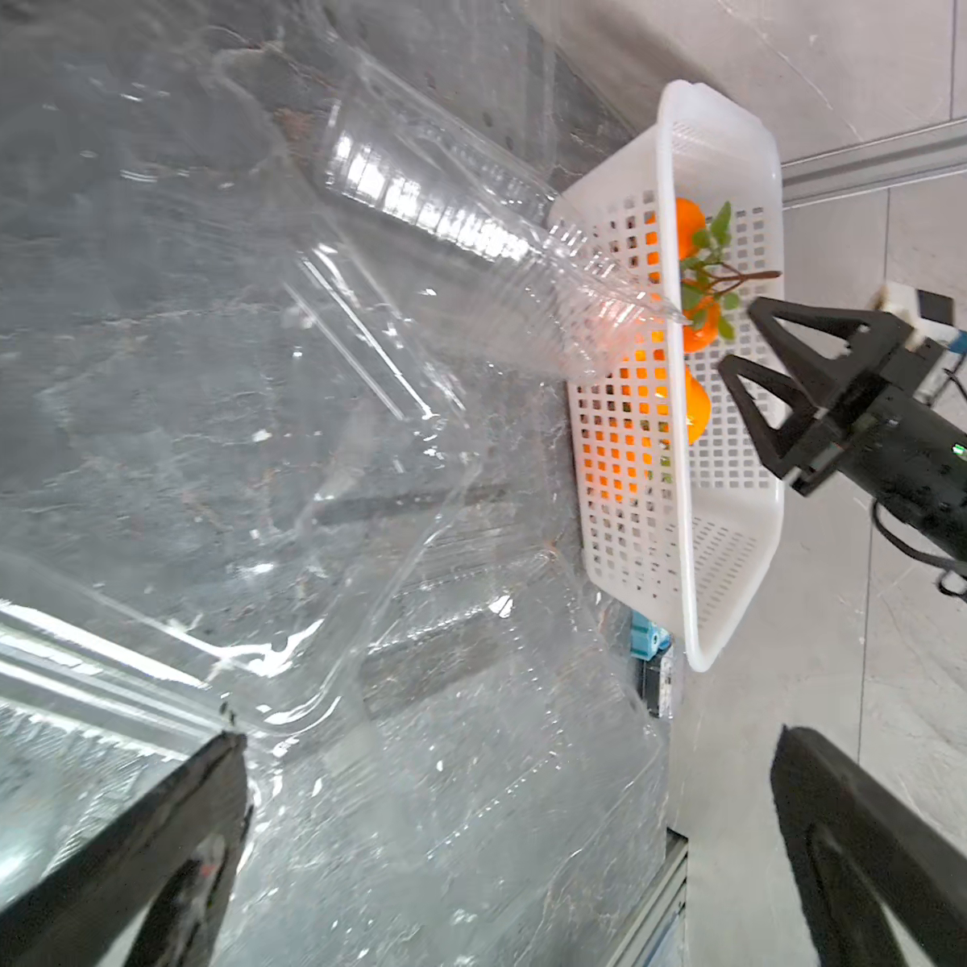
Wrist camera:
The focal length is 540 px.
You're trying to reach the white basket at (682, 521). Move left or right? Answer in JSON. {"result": "right"}
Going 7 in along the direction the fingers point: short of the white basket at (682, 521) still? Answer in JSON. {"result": true}
